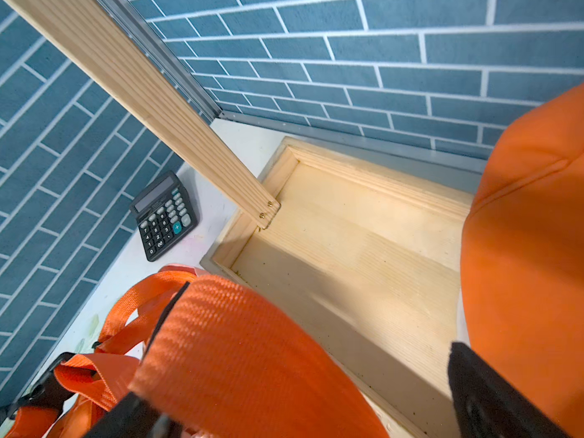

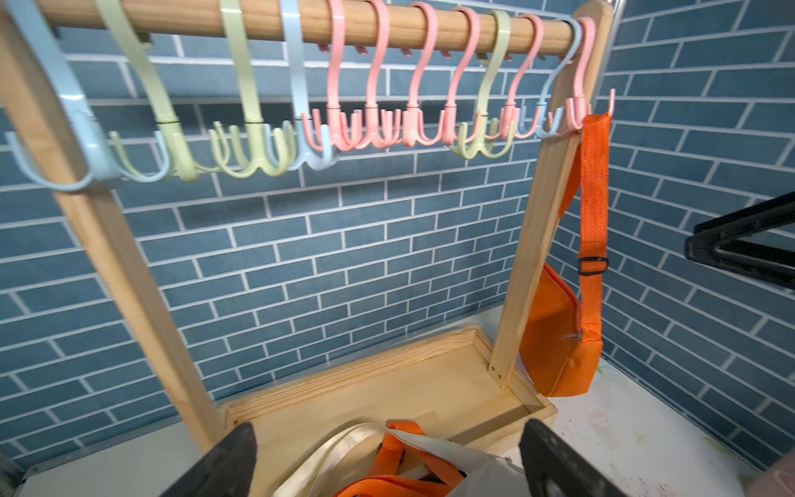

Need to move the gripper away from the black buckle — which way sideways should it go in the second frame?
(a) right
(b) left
(b)
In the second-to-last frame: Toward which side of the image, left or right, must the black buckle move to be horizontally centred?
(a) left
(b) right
(b)
